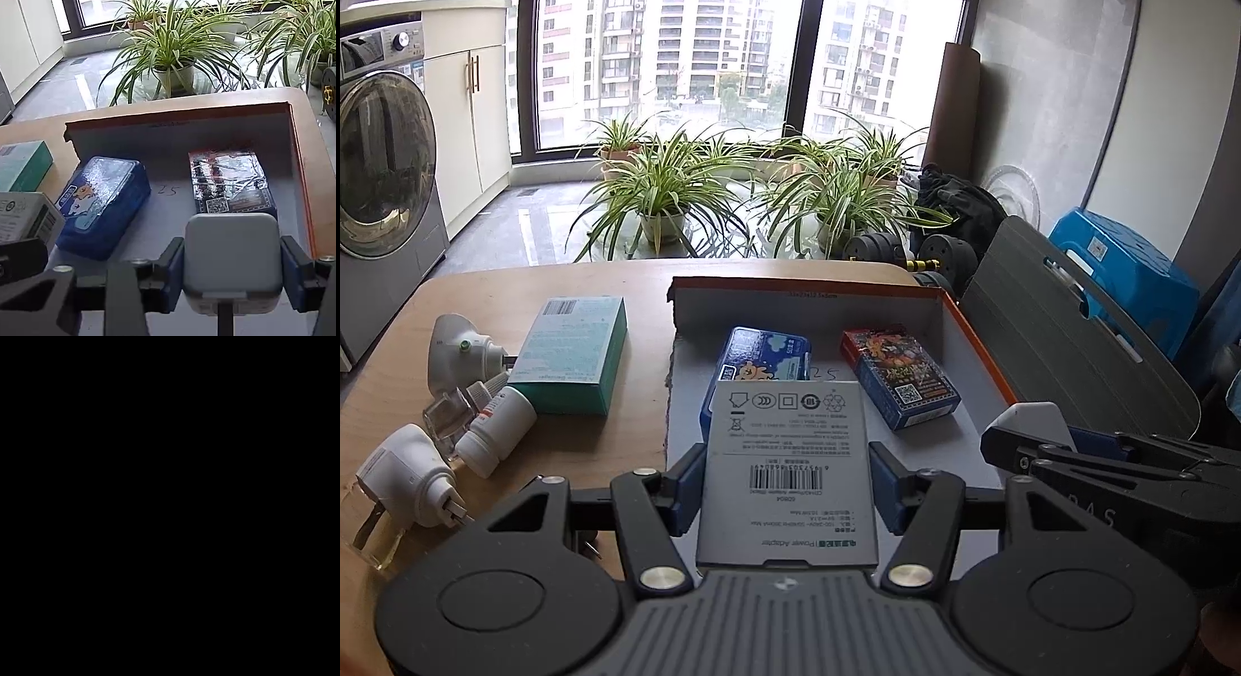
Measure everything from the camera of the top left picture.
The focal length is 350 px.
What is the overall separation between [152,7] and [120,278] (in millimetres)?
1703

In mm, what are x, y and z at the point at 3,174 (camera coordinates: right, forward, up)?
(-182, 357, -7)

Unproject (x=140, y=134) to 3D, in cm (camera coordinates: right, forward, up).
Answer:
(-2.8, 34.9, 3.3)

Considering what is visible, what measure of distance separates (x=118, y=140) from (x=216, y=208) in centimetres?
14.5

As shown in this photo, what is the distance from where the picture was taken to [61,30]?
1.940 meters

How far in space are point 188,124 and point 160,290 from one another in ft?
0.820

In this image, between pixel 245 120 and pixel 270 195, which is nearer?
pixel 270 195

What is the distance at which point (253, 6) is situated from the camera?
163.5 centimetres

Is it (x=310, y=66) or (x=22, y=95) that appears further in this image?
(x=22, y=95)

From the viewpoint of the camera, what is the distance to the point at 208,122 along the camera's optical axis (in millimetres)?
325

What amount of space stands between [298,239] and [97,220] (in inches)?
5.90

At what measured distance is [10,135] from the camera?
50.0 cm

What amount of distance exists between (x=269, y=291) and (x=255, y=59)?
1.155m

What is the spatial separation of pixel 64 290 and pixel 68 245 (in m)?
0.208

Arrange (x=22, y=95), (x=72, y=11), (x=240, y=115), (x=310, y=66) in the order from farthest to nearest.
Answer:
(x=72, y=11) → (x=22, y=95) → (x=310, y=66) → (x=240, y=115)

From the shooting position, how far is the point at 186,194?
307mm

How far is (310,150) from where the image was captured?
26.6 cm

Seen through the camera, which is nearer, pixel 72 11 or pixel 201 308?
pixel 201 308

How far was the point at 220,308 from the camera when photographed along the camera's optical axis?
10.8 centimetres

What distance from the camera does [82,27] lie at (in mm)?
1964

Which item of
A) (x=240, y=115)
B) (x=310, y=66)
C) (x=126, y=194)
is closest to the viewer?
(x=126, y=194)

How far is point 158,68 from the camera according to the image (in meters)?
1.229

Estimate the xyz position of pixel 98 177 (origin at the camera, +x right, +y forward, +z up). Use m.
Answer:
(-0.060, 0.300, -0.008)
